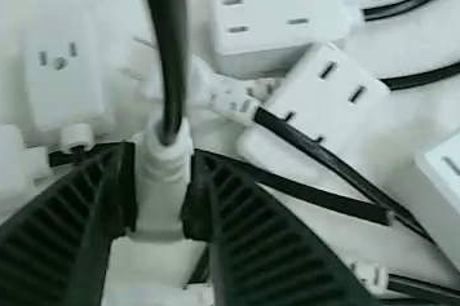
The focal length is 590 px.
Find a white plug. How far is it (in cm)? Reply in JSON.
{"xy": [160, 187], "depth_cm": 12.4}
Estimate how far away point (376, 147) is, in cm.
20.7
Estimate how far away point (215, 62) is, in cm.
23.1
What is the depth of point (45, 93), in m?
0.22
